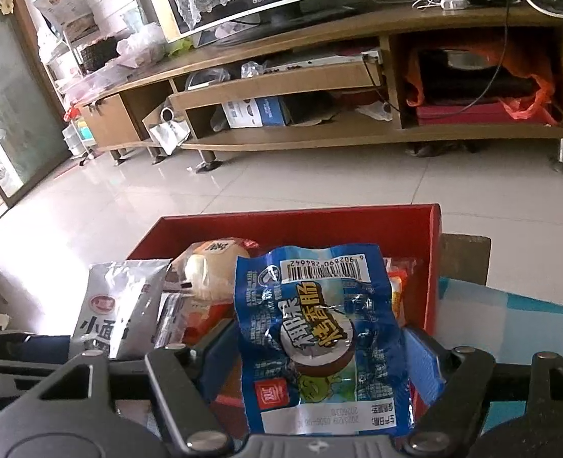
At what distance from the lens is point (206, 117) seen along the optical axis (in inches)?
48.28

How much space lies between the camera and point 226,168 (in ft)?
4.17

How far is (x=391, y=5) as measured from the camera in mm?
868

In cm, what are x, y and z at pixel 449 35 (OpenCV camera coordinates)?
(36.5, -44.0, 71.3)

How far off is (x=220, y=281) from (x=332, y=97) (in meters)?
0.89

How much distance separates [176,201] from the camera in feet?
4.00

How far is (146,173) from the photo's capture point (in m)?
1.53

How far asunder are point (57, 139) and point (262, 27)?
2.10 m

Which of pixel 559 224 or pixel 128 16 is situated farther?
pixel 128 16

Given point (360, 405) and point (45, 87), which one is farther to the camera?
point (45, 87)

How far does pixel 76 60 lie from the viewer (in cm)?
158.6

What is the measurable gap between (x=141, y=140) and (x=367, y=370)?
1.53 meters

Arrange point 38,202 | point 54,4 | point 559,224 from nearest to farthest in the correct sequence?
point 559,224 → point 54,4 → point 38,202

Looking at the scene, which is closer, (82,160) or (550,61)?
(550,61)

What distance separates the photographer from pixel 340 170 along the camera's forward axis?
101.8 cm

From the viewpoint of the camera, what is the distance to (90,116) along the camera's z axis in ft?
5.24

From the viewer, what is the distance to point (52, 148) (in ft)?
7.97

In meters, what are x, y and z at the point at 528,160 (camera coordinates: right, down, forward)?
(0.607, -0.177, 0.787)

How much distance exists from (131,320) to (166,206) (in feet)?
3.55

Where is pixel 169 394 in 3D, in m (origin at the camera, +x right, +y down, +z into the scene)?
(-0.025, 0.035, 0.073)

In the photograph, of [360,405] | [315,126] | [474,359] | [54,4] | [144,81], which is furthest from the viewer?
[54,4]

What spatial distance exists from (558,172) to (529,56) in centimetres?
28.3
